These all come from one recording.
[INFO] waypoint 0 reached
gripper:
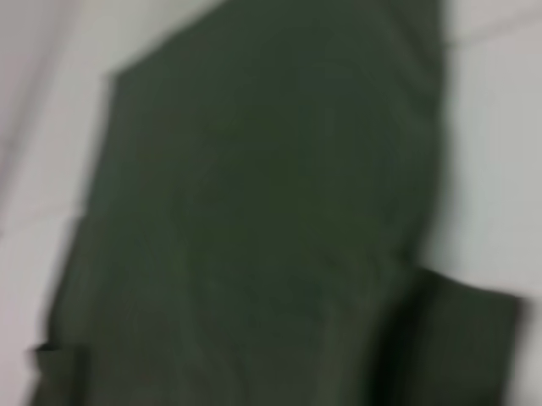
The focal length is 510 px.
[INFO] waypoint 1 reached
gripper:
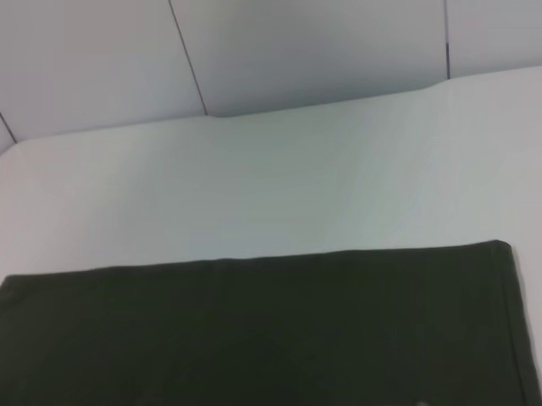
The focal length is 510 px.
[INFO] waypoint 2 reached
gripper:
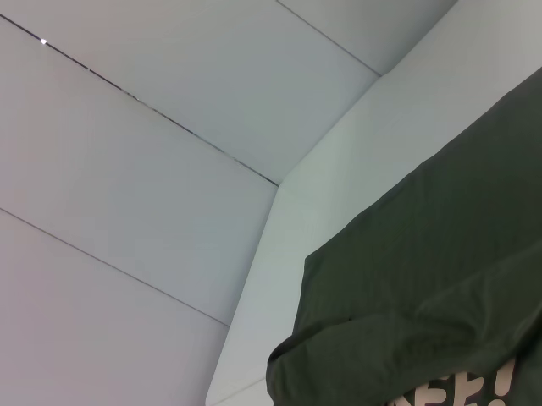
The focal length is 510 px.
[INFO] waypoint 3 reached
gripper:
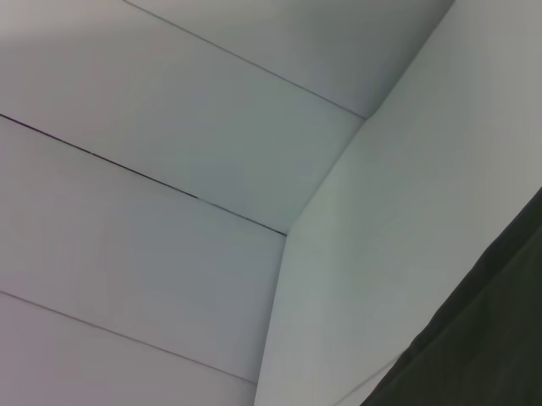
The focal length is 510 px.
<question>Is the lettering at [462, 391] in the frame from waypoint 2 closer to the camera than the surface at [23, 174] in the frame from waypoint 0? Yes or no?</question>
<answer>yes</answer>
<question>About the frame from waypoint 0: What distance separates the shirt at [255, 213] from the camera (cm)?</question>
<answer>46.1 centimeters</answer>
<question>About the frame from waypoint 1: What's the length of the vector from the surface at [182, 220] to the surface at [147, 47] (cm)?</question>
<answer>35.8 centimeters</answer>
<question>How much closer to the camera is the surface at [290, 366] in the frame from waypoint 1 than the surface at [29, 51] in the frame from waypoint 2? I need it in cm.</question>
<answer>68.9 centimeters</answer>
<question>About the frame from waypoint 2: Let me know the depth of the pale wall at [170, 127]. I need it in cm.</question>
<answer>117.6 centimeters</answer>
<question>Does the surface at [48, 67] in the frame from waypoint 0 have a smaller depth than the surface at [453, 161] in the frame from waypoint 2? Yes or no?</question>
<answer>no</answer>
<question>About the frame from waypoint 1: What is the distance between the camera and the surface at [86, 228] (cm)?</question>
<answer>65.0 centimeters</answer>
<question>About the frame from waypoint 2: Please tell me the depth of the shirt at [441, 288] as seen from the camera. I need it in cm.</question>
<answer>47.9 centimeters</answer>
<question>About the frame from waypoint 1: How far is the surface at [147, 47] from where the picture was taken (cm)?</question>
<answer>82.7 centimeters</answer>
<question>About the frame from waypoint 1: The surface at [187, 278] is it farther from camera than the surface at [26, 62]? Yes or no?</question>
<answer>no</answer>
